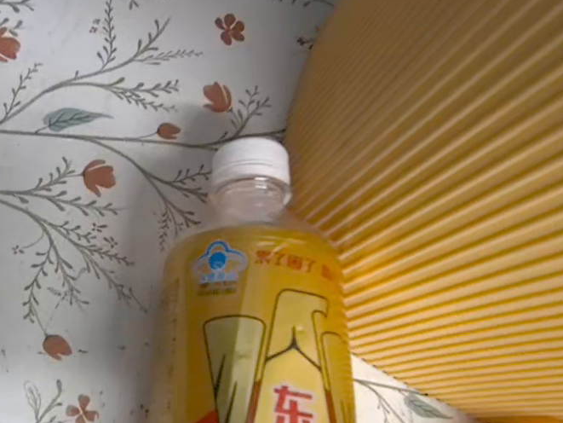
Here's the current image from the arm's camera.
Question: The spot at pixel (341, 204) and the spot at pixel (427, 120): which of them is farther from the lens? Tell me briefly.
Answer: the spot at pixel (341, 204)

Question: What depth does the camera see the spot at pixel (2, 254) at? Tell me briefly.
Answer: Its depth is about 21.4 centimetres.

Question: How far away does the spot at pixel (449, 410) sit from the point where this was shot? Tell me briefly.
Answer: 29.1 centimetres, roughly.

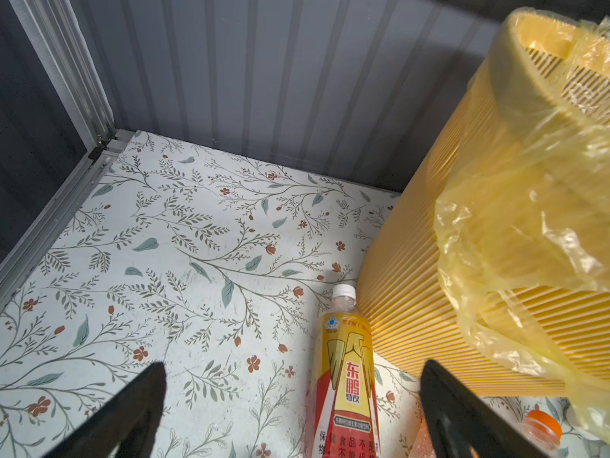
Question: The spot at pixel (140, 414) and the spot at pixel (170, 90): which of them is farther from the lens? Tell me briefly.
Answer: the spot at pixel (170, 90)

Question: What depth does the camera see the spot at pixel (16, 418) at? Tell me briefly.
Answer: Its depth is about 22.8 centimetres.

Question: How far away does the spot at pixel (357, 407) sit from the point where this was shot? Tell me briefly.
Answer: 25.1 centimetres, roughly.

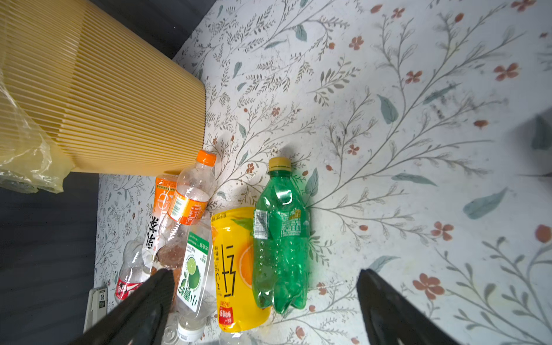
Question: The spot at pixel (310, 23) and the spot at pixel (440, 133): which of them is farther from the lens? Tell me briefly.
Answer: the spot at pixel (310, 23)

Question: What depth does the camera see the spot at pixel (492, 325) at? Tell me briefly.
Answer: Its depth is about 15.8 centimetres.

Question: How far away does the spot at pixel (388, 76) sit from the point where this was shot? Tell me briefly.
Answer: 21.8 centimetres, roughly.

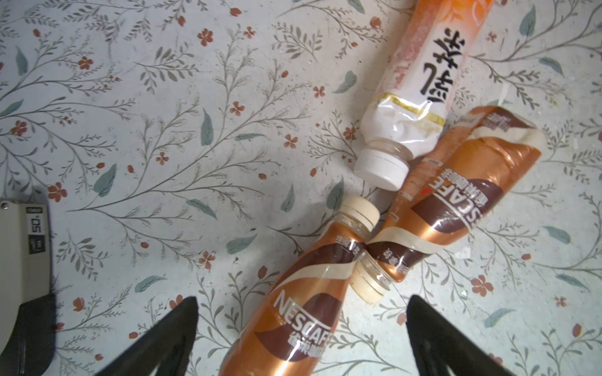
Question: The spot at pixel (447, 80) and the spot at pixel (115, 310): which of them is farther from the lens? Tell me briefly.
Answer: the spot at pixel (115, 310)

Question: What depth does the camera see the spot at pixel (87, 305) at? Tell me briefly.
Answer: Its depth is about 20.1 centimetres.

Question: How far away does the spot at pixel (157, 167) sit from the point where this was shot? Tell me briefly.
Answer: 20.9 centimetres, roughly.

